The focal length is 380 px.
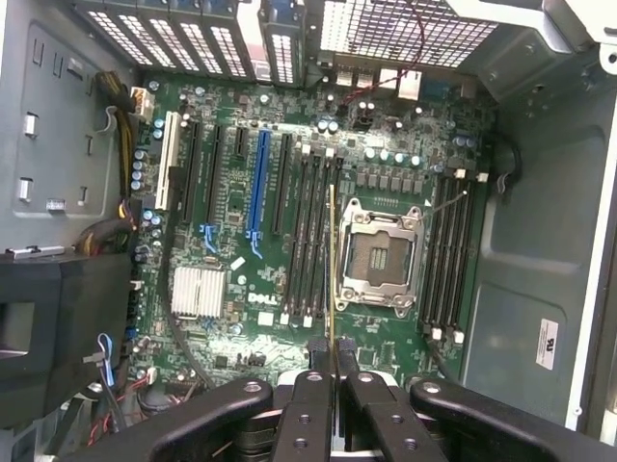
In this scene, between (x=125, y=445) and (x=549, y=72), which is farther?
(x=549, y=72)

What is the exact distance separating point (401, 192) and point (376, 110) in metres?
0.078

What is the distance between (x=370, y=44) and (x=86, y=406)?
0.360 m

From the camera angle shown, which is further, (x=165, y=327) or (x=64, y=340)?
(x=165, y=327)

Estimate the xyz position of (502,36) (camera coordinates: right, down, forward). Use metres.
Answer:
(0.122, -0.125, 0.234)

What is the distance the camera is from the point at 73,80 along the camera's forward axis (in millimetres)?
255

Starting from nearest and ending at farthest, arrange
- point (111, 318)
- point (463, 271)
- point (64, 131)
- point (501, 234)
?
point (64, 131)
point (111, 318)
point (501, 234)
point (463, 271)

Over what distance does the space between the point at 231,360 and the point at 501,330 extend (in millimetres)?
233

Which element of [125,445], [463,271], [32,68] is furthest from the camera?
[463,271]

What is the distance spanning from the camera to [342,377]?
12.1cm

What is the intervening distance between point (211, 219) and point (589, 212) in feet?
0.917

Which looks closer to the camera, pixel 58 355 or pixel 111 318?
pixel 58 355

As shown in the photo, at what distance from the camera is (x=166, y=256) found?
342 mm

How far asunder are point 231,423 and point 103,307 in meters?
0.231

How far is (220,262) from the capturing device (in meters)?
0.345

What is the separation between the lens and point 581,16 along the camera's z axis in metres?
0.197

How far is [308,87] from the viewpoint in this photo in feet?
1.121

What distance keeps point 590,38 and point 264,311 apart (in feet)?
0.974

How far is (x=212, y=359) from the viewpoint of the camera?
1.144ft

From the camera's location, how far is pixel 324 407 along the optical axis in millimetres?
92

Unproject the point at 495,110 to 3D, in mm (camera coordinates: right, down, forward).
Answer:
(171, -115, 344)

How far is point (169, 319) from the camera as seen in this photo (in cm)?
34.1

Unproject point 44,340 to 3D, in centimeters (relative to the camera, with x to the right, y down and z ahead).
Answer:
(-15.8, 6.3, 22.5)
